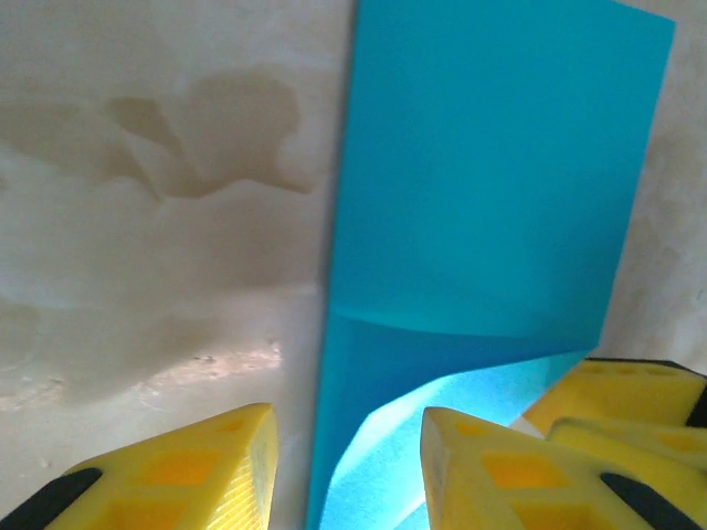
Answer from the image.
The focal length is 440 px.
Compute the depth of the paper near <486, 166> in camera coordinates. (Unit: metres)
0.131 metres
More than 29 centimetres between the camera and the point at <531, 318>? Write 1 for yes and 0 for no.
0
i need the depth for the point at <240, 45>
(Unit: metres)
0.091 metres
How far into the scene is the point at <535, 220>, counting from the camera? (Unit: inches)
5.7 inches
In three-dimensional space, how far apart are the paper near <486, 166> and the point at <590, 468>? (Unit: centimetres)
9.1 centimetres
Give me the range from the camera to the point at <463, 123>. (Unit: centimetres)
12.4 centimetres
